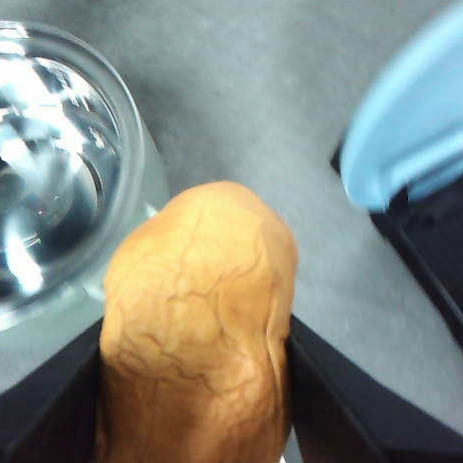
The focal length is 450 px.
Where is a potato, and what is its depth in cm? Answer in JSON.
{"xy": [199, 281], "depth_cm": 10.1}
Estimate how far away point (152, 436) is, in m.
0.095
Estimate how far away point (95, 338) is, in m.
0.110
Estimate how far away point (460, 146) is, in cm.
37.9
